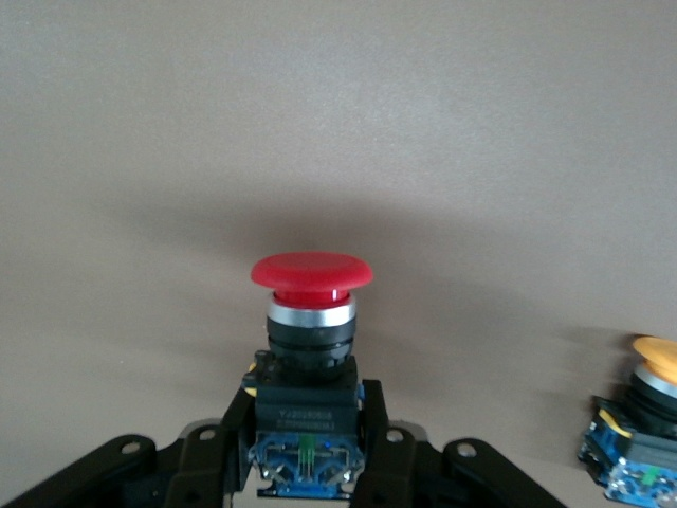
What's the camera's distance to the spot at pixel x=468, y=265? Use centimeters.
20.7 centimetres
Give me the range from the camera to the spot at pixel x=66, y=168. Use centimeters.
20.7 centimetres
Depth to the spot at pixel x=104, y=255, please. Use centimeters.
21.6 centimetres
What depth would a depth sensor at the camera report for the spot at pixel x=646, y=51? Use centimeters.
18.4 centimetres
